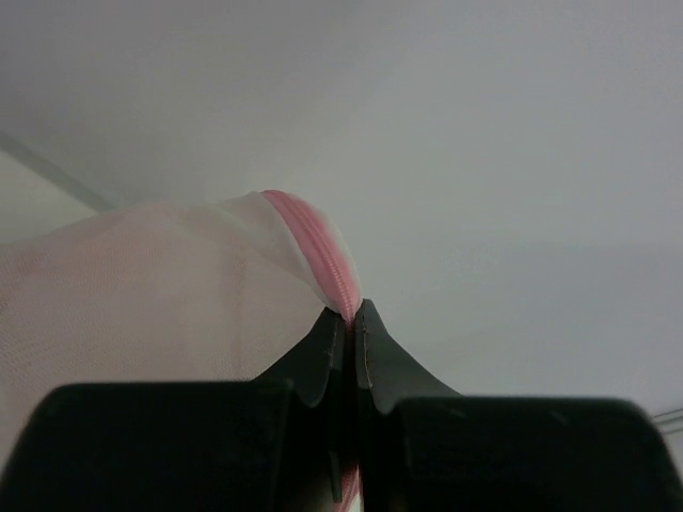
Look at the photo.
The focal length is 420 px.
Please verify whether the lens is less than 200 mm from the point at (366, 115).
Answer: no
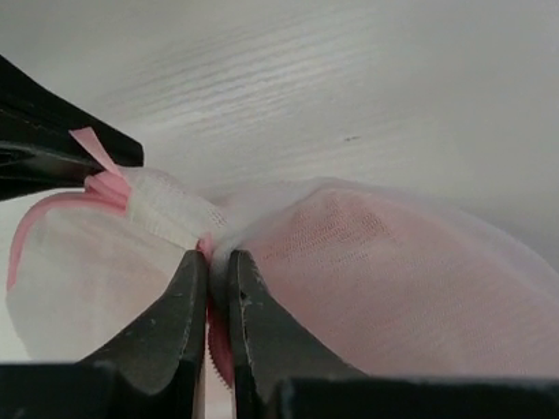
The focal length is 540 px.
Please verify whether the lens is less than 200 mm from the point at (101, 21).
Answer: no
